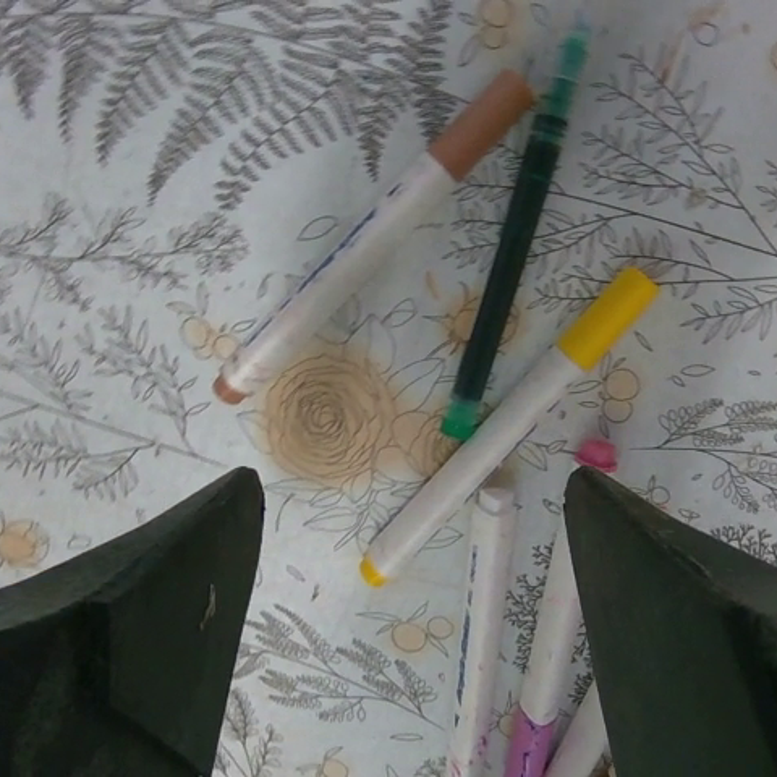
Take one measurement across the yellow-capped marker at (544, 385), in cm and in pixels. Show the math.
True size ≈ 12.2 cm
Opposite edges: (365, 579), (646, 277)
Size in the image = √((646 - 365)² + (579 - 277)²) = 413 px
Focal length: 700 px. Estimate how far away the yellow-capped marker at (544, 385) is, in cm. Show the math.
Depth = focal length × true size / size in the image = 700 × 12.2 / 413 = 20.7 cm
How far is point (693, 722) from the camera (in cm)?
8.0
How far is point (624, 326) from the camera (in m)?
0.195
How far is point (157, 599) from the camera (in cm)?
9.0
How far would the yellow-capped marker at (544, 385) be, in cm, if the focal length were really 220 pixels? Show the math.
Depth = focal length × true size / size in the image = 220 × 12.2 / 413 = 6.5 cm
